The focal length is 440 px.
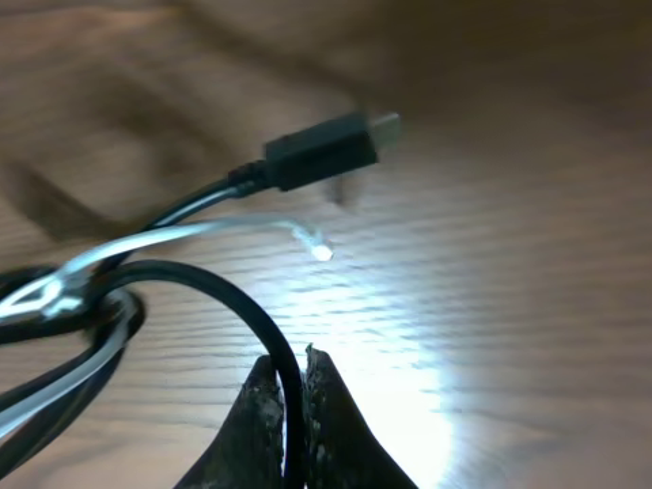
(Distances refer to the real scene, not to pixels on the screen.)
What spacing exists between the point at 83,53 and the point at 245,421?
0.157 meters

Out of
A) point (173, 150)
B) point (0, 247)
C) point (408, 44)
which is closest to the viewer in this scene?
point (408, 44)

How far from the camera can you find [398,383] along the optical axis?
0.177 meters

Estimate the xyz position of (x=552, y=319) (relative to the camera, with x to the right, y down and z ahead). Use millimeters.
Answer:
(78, 26, 161)

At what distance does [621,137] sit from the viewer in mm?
142

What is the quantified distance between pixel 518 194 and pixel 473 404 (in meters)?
0.081

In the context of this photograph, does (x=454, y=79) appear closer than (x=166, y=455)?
Yes

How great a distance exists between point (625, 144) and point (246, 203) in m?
0.124

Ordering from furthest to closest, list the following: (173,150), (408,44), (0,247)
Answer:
(0,247)
(173,150)
(408,44)

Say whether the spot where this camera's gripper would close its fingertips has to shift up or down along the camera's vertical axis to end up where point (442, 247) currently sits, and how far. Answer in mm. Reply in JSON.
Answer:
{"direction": "up", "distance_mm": 33}

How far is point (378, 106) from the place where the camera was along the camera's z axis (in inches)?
5.89

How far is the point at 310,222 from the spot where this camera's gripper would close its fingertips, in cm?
8.2

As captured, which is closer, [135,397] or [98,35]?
[98,35]

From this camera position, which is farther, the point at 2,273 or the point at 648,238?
the point at 2,273

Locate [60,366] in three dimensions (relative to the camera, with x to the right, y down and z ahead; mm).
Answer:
(-124, 57, 194)

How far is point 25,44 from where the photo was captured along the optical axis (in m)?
0.161

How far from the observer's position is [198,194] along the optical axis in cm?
16.1

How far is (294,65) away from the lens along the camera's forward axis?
15.0 centimetres

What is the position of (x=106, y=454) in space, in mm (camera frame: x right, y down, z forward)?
(-111, 107, 213)

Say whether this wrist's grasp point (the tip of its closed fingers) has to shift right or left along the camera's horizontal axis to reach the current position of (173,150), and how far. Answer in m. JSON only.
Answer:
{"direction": "left", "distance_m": 0.049}

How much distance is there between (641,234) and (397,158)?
8.1 centimetres

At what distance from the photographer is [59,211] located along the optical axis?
0.179 metres

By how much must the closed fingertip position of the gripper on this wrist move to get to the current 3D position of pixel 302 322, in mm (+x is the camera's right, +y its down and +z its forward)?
(0, -3, 82)

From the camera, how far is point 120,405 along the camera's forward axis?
7.98 inches

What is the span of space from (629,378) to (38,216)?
0.239 m

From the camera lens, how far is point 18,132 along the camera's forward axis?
0.171 m

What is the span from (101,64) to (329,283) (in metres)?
0.120
